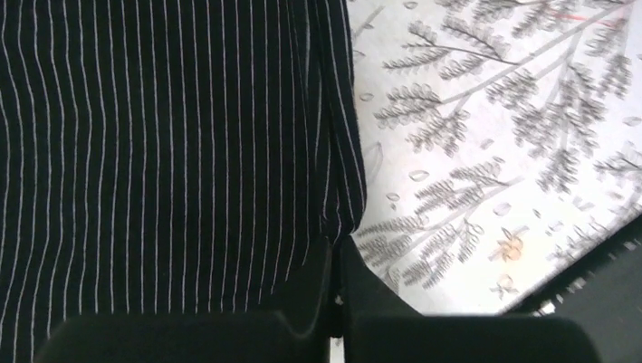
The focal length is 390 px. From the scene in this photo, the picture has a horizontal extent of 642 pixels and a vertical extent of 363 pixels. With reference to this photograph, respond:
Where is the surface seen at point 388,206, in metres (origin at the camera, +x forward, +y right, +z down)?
(0.155, 0.027, 0.010)

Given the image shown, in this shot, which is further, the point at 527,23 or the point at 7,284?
the point at 7,284

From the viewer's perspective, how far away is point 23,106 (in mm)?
159

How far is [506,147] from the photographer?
0.15 metres

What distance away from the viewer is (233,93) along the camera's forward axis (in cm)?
15.5

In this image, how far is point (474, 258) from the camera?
155mm

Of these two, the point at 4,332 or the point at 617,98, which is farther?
the point at 4,332

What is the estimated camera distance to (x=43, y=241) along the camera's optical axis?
16.6 cm

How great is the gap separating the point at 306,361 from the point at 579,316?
158mm

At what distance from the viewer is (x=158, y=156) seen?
0.16 meters

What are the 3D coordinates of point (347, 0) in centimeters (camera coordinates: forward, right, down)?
(14.6, 1.0, -6.7)

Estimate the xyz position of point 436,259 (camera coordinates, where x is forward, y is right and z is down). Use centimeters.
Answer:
(15.6, 4.8, 3.2)

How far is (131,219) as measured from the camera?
6.36 inches

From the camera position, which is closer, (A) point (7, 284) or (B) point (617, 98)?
(B) point (617, 98)

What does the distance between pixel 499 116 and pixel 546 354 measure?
5.30 inches

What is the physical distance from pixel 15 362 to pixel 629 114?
0.27 metres

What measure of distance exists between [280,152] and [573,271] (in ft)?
0.43

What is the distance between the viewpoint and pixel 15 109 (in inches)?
6.26

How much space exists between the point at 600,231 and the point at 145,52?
195 mm

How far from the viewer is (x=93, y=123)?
0.519 feet

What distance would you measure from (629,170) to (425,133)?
8.5cm
